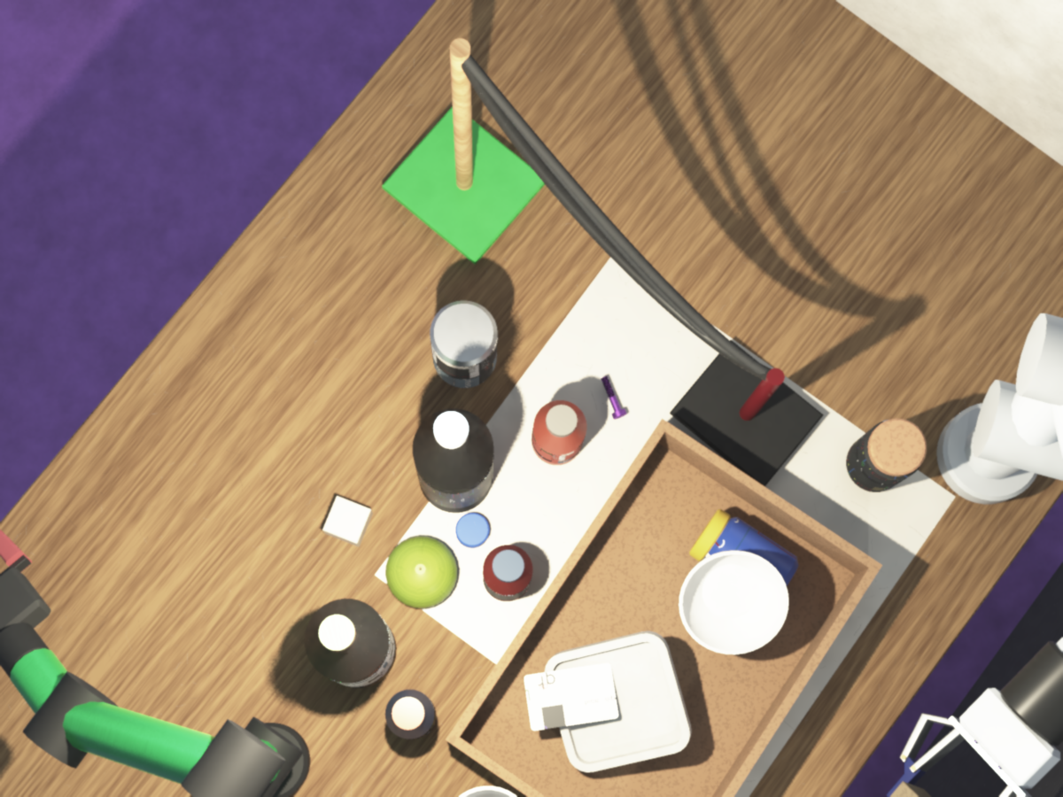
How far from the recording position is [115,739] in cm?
162.3

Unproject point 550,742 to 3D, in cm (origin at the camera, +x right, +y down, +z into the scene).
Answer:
(1.9, 34.4, 193.0)

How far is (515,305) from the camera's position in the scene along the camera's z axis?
6.602 feet

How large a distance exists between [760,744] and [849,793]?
41.32 inches

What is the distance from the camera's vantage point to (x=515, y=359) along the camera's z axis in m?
2.002

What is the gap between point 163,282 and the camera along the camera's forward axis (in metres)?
2.965

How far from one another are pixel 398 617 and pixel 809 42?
753 millimetres

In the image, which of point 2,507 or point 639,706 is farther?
point 2,507

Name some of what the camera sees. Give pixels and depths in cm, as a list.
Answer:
- can [463, 344]: 187.9 cm

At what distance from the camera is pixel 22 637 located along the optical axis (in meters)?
1.734

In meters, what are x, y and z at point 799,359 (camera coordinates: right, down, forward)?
(0.279, -0.041, 2.009)

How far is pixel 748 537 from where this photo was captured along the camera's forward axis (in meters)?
1.914

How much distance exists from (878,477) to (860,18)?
1.705ft

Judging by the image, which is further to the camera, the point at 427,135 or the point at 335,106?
the point at 335,106

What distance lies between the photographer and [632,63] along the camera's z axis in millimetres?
2063

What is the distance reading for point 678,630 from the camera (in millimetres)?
1953

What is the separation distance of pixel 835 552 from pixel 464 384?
1.348 feet

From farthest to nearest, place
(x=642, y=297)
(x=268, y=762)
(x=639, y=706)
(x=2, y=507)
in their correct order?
(x=2, y=507)
(x=642, y=297)
(x=639, y=706)
(x=268, y=762)
